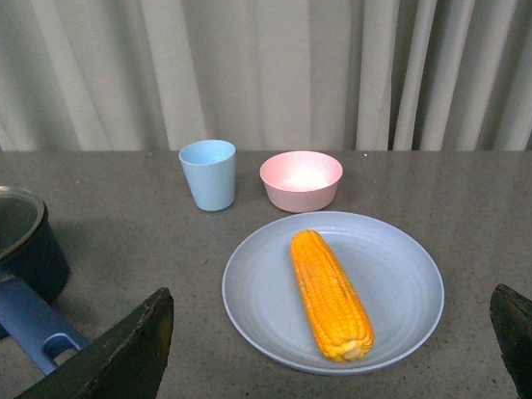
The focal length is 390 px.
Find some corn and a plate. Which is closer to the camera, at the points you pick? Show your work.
Corn: pixel (330, 291), depth ≈ 36.2 cm
Plate: pixel (395, 283), depth ≈ 42.2 cm
Compare the depths: 36.2 < 42.2
Answer: corn
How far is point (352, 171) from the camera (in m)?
0.665
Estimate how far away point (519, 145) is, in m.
0.718
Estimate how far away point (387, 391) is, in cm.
32.2
